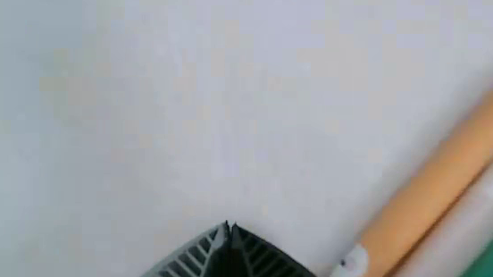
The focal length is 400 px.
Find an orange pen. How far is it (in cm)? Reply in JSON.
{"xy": [449, 176], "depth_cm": 12.1}
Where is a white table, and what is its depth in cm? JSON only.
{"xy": [146, 82], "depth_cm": 15.0}
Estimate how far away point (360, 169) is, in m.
0.131
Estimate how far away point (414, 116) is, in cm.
12.9
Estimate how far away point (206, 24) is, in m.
0.147
